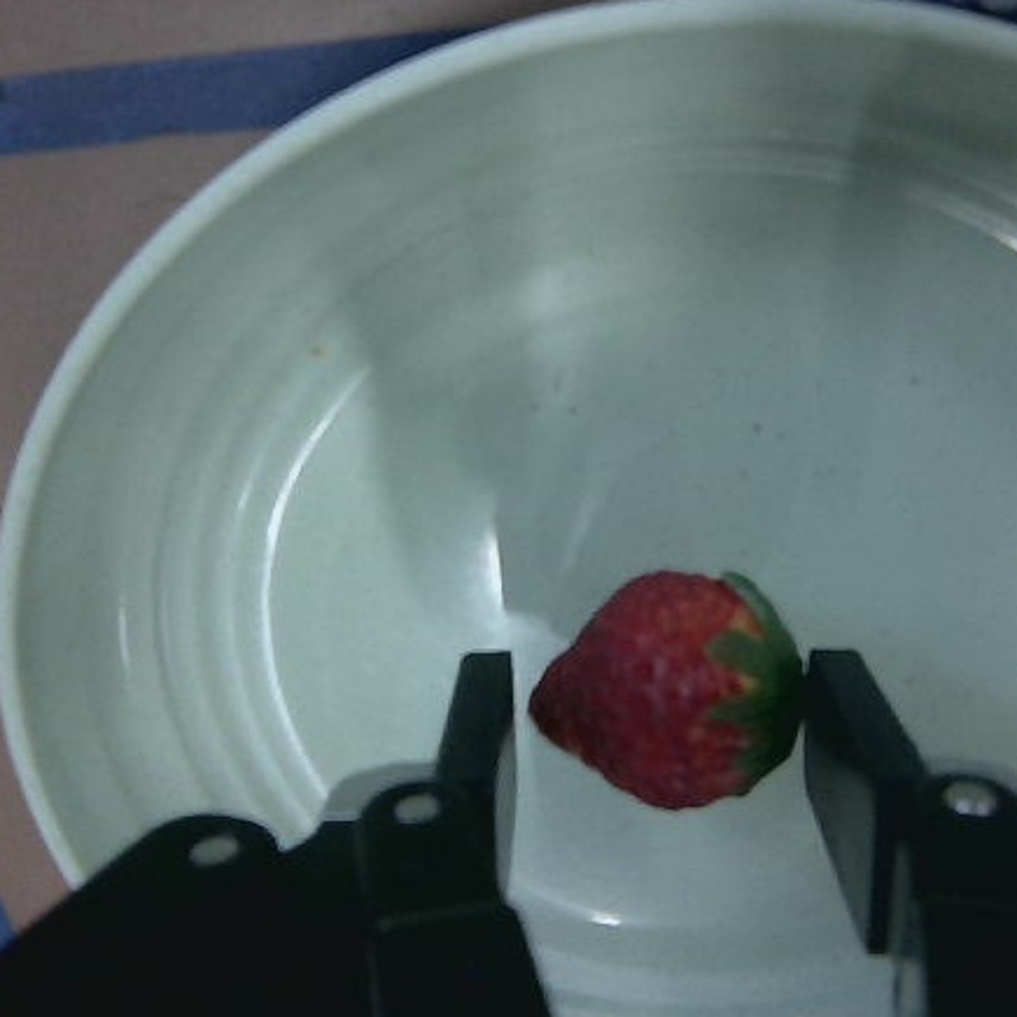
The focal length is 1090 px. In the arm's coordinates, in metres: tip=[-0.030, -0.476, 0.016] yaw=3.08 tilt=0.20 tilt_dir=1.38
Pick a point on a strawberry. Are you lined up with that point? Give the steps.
Strawberry: pixel (672, 691)
Spot straight below the gripper: (664, 718)
Offset right in the picture ≈ 0.000 m
Offset up in the picture ≈ 0.016 m
Picture right, in the arm's axes = (cos(yaw), sin(yaw)) = (cos(3.08), sin(3.08)) = (-0.998, 0.062)
Picture up, in the arm's axes = (-sin(yaw), cos(yaw)) = (-0.062, -0.998)
Move = offset right * picture right + offset up * picture up = 0.000 * (-0.998, 0.062) + 0.016 * (-0.062, -0.998) = (-0.001, -0.016) m
New position = tip + move = (-0.030, -0.476) + (-0.001, -0.016) = (-0.031, -0.492) m
Length of the move = sqrt((-0.001)^2 + (-0.016)^2) = 0.016 m
Lined up (within 0.02 m)? 0.016 < 0.02, so yes
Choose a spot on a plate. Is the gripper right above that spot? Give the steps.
Plate: pixel (880, 306)
Spot straight below the gripper: (664, 718)
Offset right in the picture ≈ 0.027 m
Offset up in the picture ≈ 0.060 m
Picture right, in the arm's axes = (cos(yaw), sin(yaw)) = (cos(3.08), sin(3.08)) = (-0.998, 0.062)
Picture up, in the arm's axes = (-sin(yaw), cos(yaw)) = (-0.062, -0.998)
Move = offset right * picture right + offset up * picture up = 0.027 * (-0.998, 0.062) + 0.060 * (-0.062, -0.998) = (-0.031, -0.058) m
New position = tip + move = (-0.030, -0.476) + (-0.031, -0.058) = (-0.061, -0.534) m
Length of the move = sqrt((-0.031)^2 + (-0.058)^2) = 0.066 m
Lined up (within 0.02 m)? 0.066 >= 0.02, so no
